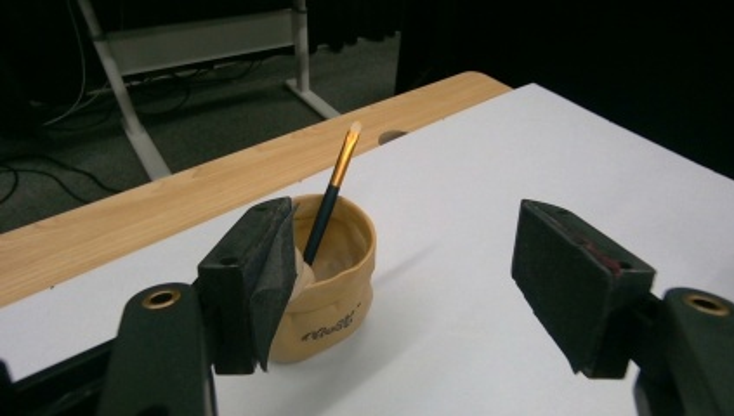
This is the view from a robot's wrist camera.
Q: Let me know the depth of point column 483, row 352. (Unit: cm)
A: 25.4 cm
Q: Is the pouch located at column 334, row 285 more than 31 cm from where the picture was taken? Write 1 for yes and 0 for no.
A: 0
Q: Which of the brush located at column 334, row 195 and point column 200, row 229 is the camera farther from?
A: point column 200, row 229
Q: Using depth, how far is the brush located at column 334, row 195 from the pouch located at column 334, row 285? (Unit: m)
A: 0.057 m
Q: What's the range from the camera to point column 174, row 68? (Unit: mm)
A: 1834 mm
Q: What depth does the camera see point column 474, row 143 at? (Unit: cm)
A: 42.7 cm
